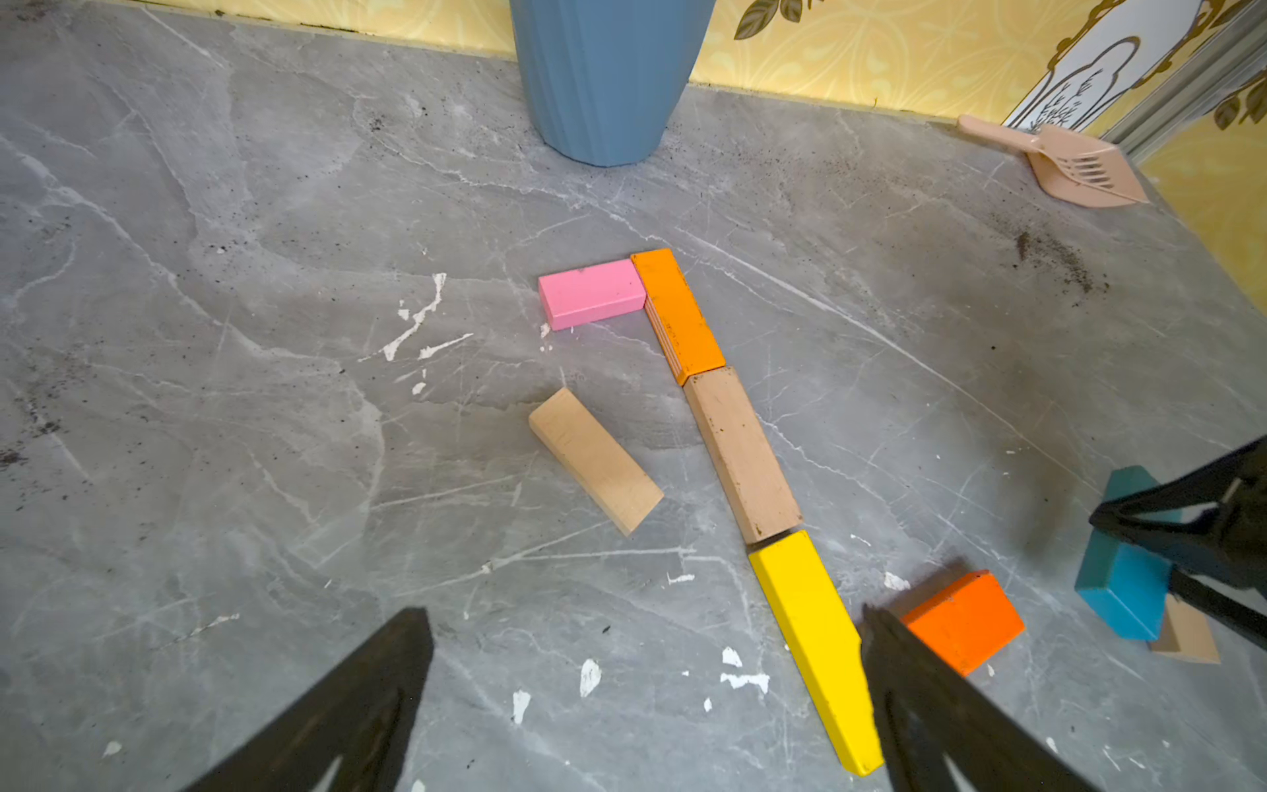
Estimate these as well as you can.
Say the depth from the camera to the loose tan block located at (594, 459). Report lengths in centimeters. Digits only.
22.1

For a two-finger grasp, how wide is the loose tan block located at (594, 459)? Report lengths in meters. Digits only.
0.026

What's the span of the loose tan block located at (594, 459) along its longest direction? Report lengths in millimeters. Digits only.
75

